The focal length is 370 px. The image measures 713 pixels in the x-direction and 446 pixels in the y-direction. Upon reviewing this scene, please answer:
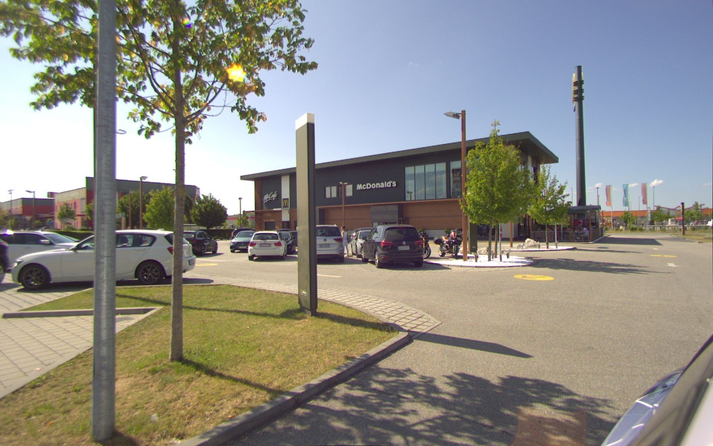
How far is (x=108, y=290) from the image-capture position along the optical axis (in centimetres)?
831

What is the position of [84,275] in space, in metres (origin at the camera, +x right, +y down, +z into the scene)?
(-6.80, 1.40, 9.40)

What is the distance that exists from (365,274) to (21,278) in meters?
8.88

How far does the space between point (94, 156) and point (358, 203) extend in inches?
1394

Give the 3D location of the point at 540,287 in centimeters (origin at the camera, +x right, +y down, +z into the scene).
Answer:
(437, 154, 855)

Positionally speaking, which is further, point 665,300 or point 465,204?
point 465,204

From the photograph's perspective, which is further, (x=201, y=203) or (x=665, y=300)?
(x=201, y=203)

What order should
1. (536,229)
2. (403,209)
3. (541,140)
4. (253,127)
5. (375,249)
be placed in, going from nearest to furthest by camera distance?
1. (253,127)
2. (375,249)
3. (536,229)
4. (541,140)
5. (403,209)

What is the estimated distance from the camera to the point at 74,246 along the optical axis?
925 centimetres

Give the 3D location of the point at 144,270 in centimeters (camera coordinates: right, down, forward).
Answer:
(-549, 131, 978)

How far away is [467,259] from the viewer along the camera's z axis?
14797 millimetres

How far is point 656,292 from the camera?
8064mm

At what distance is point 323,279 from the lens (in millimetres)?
10418

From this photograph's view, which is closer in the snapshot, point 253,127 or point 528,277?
point 253,127

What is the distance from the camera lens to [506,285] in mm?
8922

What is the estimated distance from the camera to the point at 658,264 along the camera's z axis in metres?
13.5

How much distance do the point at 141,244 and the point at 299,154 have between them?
729 cm

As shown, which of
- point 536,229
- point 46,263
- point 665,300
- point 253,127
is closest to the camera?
point 253,127

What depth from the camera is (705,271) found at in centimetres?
1174

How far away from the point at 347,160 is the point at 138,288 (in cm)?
3595

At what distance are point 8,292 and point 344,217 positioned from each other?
124ft

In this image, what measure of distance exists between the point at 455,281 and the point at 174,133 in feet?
24.2

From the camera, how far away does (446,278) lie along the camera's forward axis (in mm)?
10248
